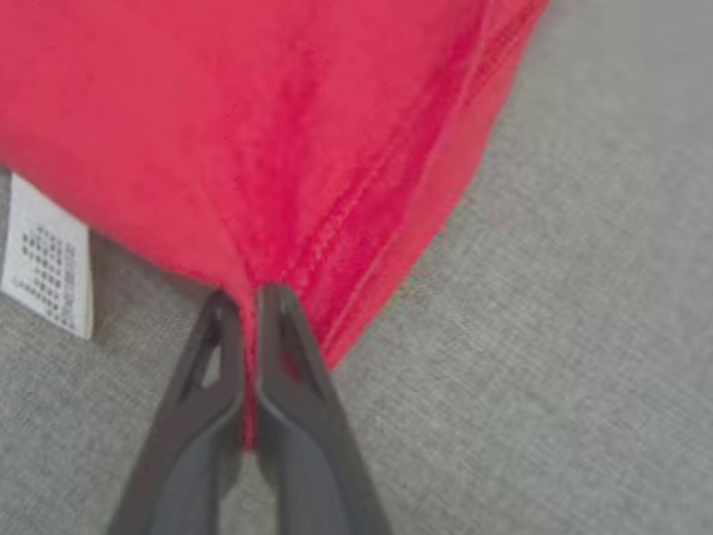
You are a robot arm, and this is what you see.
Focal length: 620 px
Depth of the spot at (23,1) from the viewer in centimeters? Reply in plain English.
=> Looking through the camera, the spot at (23,1) is about 13.2 centimetres away.
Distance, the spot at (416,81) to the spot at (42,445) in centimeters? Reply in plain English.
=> The Euclidean distance from the spot at (416,81) to the spot at (42,445) measures 11.7 centimetres.
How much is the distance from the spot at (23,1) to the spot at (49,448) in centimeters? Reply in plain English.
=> A string stretched from the spot at (23,1) to the spot at (49,448) would measure 10.2 centimetres.
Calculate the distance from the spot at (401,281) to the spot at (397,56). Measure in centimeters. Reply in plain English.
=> Going straight from the spot at (401,281) to the spot at (397,56) covers 5.5 centimetres.
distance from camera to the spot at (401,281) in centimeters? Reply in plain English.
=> The depth of the spot at (401,281) is 14.6 centimetres.
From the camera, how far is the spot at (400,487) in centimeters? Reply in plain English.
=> Seen from the camera, the spot at (400,487) lies at a depth of 13.9 centimetres.
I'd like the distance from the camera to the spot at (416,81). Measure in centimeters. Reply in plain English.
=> Measured from the camera, the spot at (416,81) is 15.2 centimetres away.
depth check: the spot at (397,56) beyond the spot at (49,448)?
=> yep
